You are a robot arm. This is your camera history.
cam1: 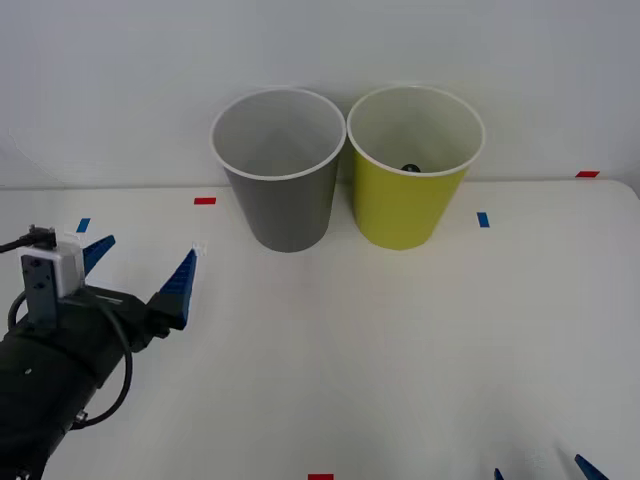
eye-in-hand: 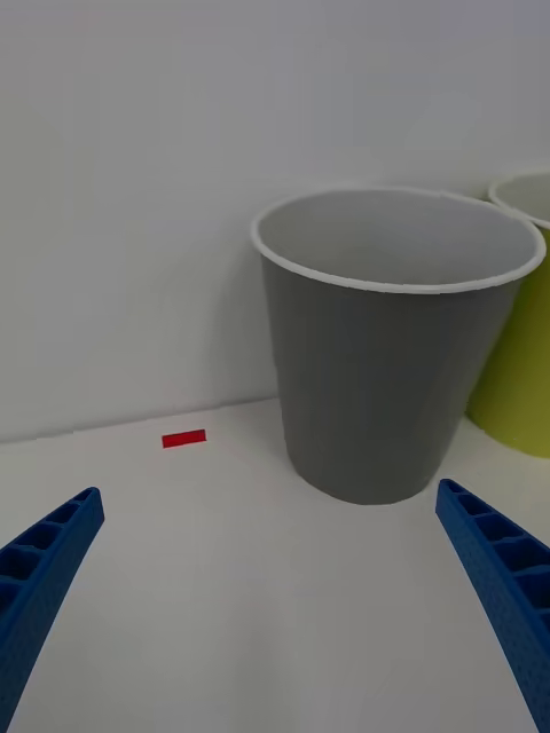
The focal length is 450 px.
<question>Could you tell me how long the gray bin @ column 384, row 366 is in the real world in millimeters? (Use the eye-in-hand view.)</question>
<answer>263</answer>
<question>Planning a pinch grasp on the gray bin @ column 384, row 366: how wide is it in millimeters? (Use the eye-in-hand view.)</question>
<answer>173</answer>
